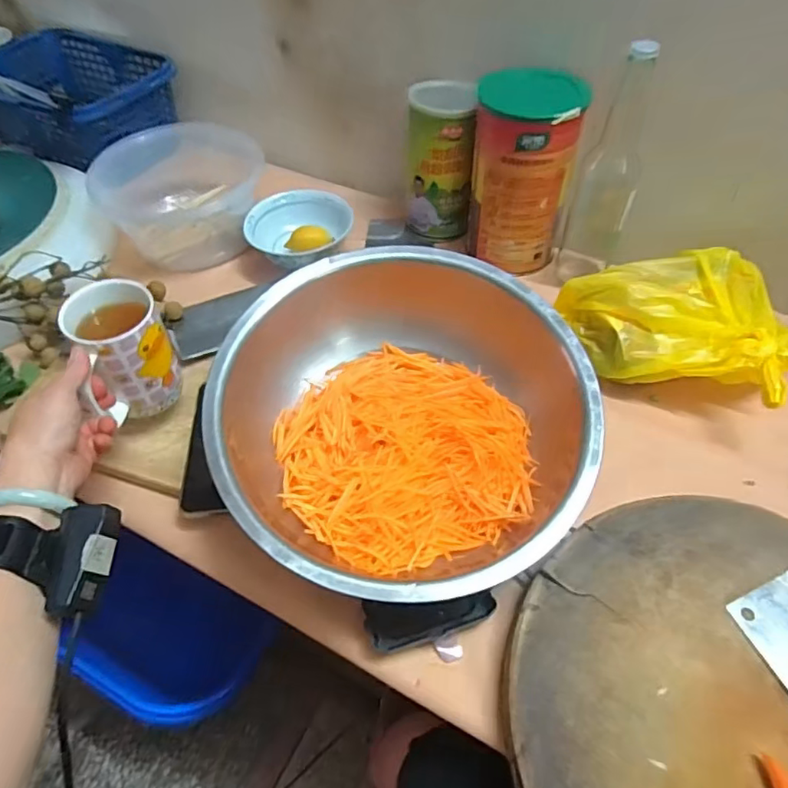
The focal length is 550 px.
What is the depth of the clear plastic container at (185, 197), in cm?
80.4
